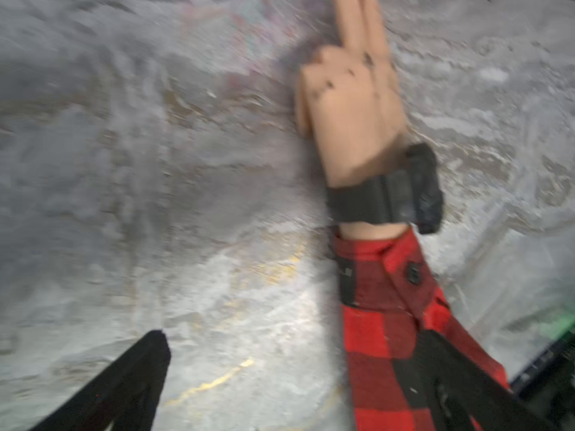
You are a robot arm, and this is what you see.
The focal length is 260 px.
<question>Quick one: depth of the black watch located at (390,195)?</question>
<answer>0.148m.</answer>
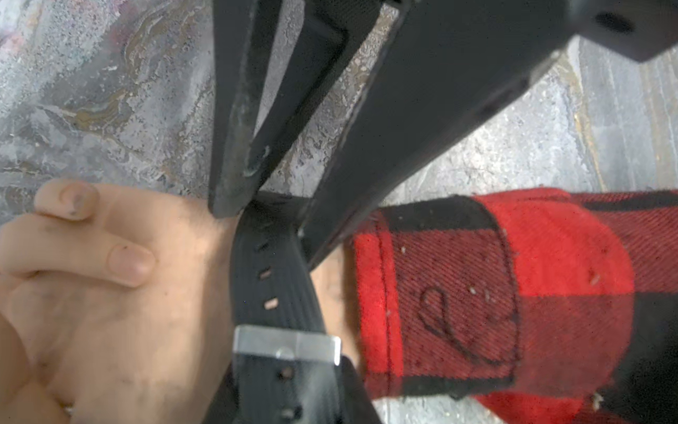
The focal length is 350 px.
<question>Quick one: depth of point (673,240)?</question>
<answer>0.113m.</answer>
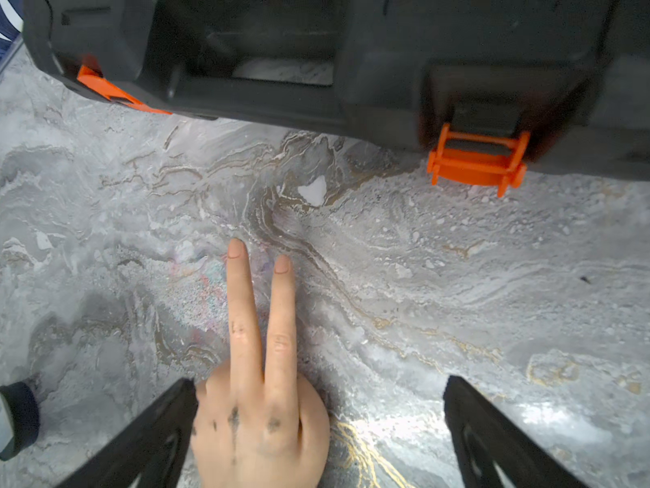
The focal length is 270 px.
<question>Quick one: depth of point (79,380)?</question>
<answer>0.290m.</answer>
